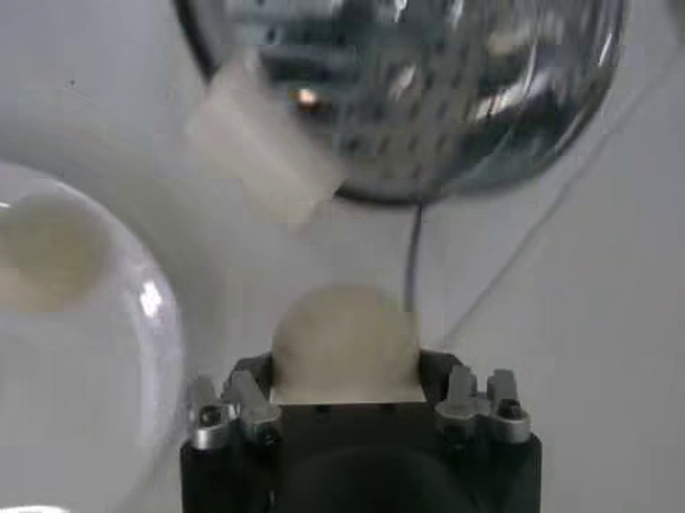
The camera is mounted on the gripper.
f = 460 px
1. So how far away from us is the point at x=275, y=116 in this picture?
240 millimetres
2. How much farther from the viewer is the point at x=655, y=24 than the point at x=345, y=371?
462 millimetres
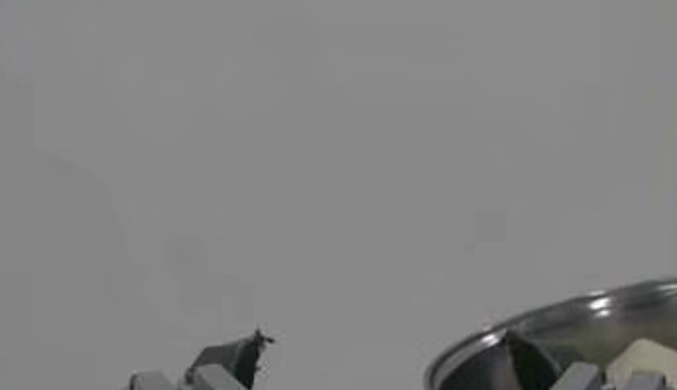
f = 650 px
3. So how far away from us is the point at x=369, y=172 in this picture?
632 millimetres
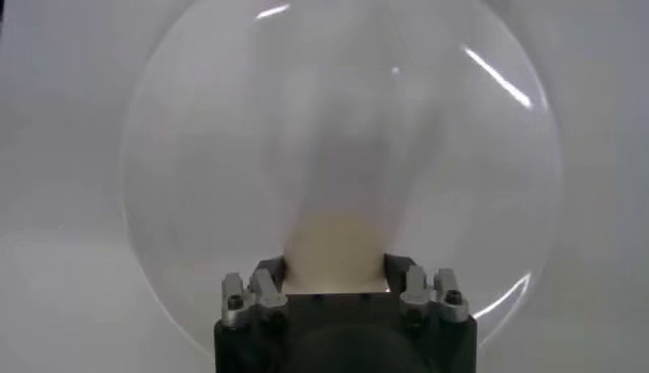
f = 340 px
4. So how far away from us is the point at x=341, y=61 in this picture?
257 millimetres
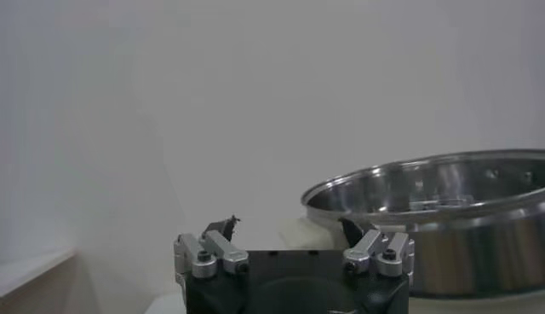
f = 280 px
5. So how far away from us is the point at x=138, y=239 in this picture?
645 millimetres
